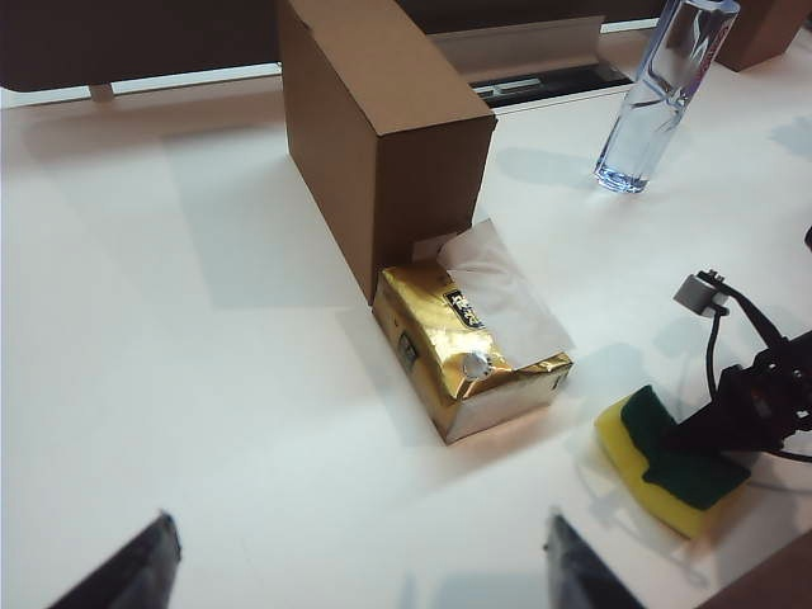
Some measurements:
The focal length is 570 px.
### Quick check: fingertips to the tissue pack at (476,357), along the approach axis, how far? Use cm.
27.1 centimetres.

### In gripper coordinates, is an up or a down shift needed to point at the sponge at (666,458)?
Down.

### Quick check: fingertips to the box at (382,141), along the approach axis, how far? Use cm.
31.6 centimetres.

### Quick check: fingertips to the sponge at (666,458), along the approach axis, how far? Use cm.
25.2 centimetres.

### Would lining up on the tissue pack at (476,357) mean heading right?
Yes.

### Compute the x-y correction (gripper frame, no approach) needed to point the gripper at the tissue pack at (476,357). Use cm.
4.8 centimetres to the right; 14.7 centimetres down.

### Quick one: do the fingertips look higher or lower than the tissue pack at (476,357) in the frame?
Lower.

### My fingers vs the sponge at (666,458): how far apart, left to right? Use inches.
7.4 inches to the right.

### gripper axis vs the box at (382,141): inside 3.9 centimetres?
Yes.

